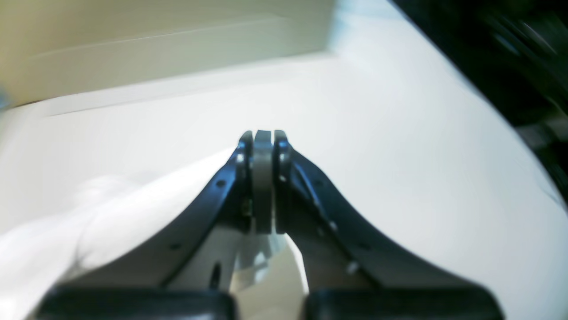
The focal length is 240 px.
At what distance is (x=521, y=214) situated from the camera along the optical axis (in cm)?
32.0

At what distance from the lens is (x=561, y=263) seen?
0.283m

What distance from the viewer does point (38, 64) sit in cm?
44.0

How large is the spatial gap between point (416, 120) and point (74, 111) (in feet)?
2.147

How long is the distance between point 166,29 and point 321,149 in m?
0.340

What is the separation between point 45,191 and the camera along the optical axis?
402 mm

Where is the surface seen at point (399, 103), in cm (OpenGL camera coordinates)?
(20.2, 10.0, -42.7)

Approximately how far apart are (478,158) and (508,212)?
0.087 metres

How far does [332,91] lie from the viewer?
45.2 cm

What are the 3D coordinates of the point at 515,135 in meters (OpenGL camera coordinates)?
(0.368, 0.040, -0.382)

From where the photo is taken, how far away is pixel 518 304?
26.6 cm

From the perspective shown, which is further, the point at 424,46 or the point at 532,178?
the point at 424,46

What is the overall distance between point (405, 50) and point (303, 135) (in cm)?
28.7

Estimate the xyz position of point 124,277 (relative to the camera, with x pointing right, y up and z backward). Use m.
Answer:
(-0.032, -0.024, -0.049)

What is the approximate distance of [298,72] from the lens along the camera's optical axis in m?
0.479

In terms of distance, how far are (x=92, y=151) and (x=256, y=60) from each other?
0.354 meters

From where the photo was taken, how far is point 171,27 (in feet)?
1.387

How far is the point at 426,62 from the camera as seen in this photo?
1.527ft

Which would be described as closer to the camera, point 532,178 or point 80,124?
point 532,178

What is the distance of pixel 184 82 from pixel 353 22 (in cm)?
40.7

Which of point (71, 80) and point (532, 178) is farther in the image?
point (71, 80)
